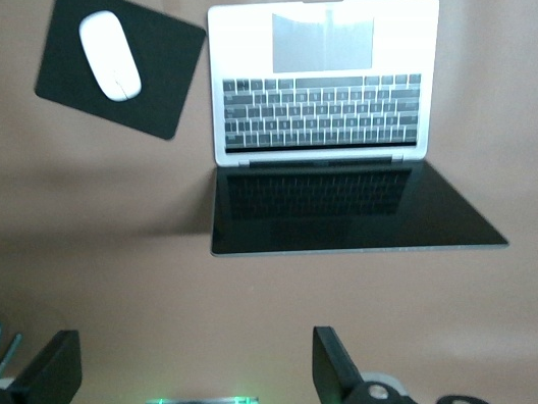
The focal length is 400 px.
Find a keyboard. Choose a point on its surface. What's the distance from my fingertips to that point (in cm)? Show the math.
Where the fingertips would meet: at (198, 337), depth ~ 16.4 cm
Keyboard: at (338, 111), depth ~ 55.0 cm
Ahead = object depth - fingertip depth = 55.0 - 16.4 = 38.6 cm
Right of the fingertips ~ 17.1 cm
Down from the fingertips ~ -16.8 cm
Total distance = sqrt(ahead**2 + right**2 + down**2) = sqrt(38.6**2 + 17.1**2 + (-16.8)**2) = 45.4 cm
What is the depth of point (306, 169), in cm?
55.3
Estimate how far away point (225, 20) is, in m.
0.52
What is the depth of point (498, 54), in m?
0.53
